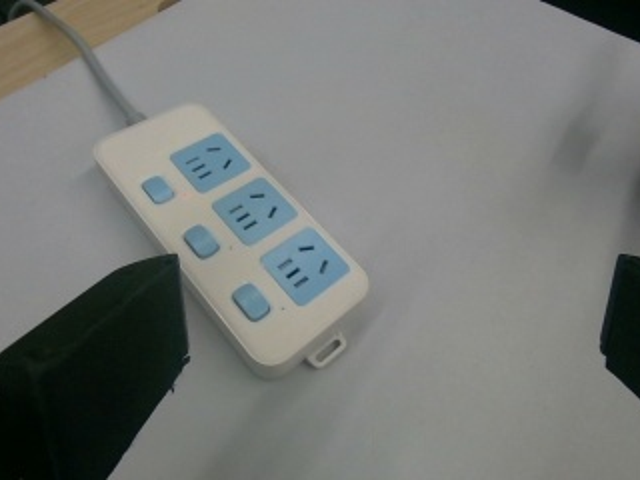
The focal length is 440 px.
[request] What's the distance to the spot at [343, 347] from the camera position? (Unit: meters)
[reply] Its depth is about 0.226 meters.
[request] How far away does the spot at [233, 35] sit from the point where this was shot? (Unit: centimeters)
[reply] It's roughly 35.8 centimeters from the lens.
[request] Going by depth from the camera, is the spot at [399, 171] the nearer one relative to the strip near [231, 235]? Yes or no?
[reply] no
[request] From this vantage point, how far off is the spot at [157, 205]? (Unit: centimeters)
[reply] Around 23.4 centimeters.
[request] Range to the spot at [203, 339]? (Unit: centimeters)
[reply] The camera is 22.8 centimeters from the spot at [203, 339].
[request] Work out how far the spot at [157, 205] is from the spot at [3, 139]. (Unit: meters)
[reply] ~0.129 meters
